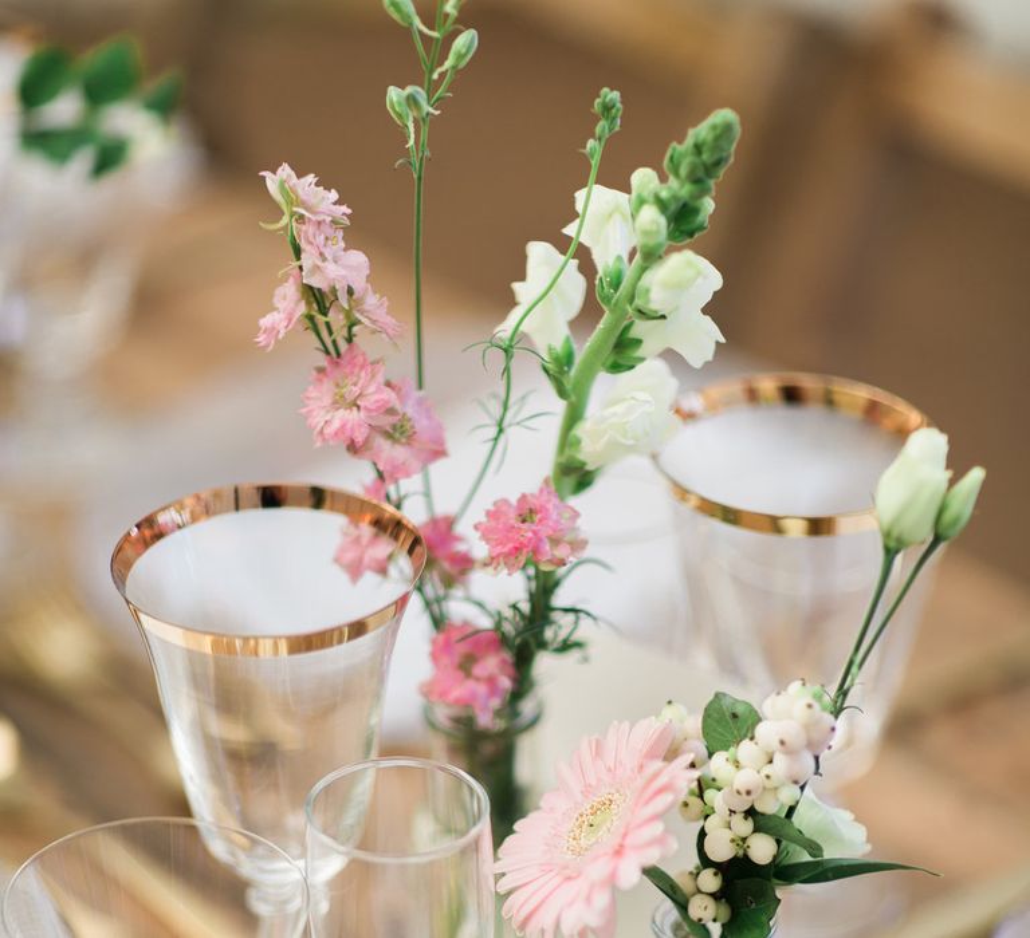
distance from camera to the pale pink flower seen at (593,831)? I need it in inches. A rough figure will do. Don't use digits.
Twenty-three inches
Tell me the distance between the camera and the gold rimmed glassware seen at (264,646). I need it in inches. A rough figure will do. Don't use digits.
Twenty-four inches
From the camera's point of view, which is nearer: point (393,417) or point (639,592)?
Point (393,417)
dist the gold rimmed glassware seen at (264,646) to the gold rim of glass seen at (264,501)? I need it in inches. A rough figure will do. Don't use digits.
Three inches
Say the depth of the gold rim of glass seen at (264,501). I need it in inches. A rough figure will do. Don't use digits.
Twenty-six inches
How far does the pale pink flower seen at (593,831) sit from point (393,417)? I need it in inches. A rough figure will do. Don't use digits.
Five inches
Let me know the depth of point (790,420). I need it in inches. A rough figure will do. Don't use digits.
Thirty inches
